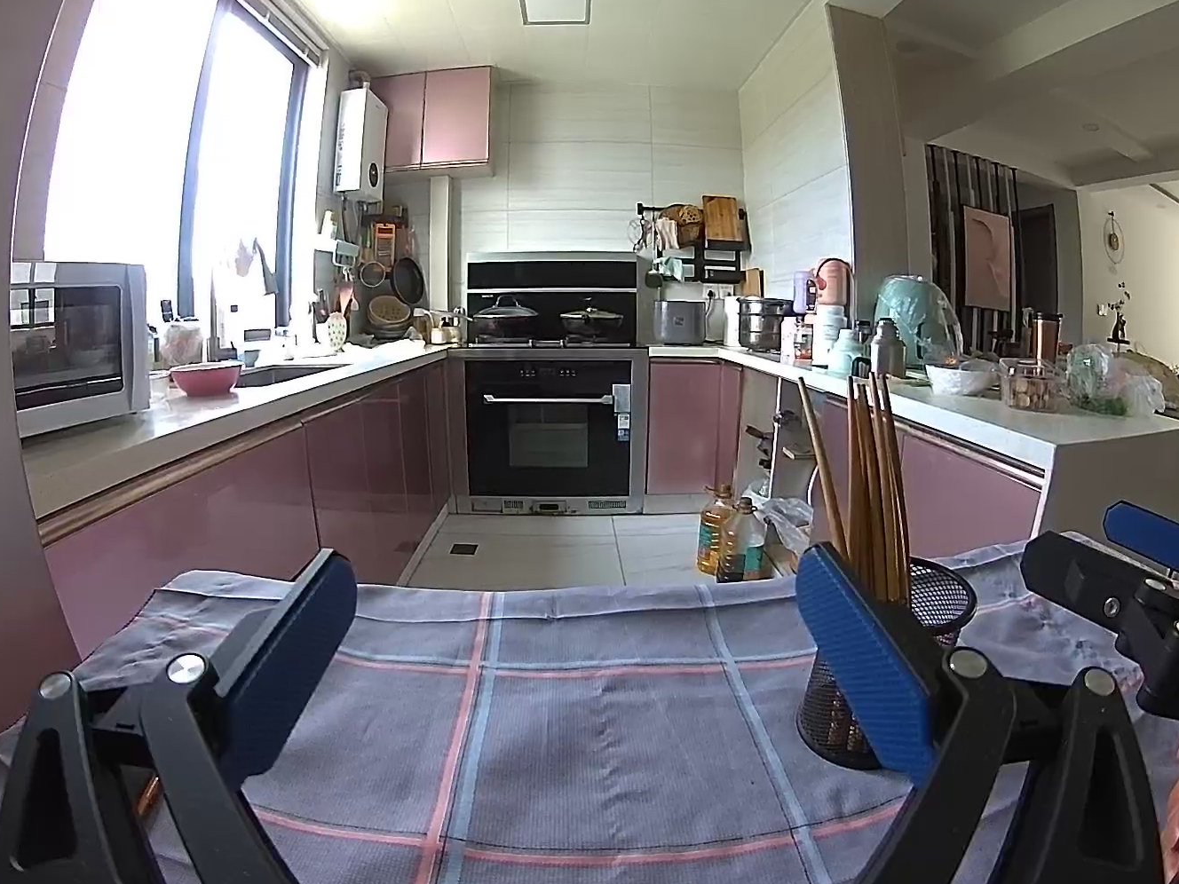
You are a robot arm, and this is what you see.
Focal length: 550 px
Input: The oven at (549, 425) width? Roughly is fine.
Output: Around 3 feet
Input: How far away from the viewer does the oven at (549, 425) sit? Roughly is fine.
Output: Around 8 feet
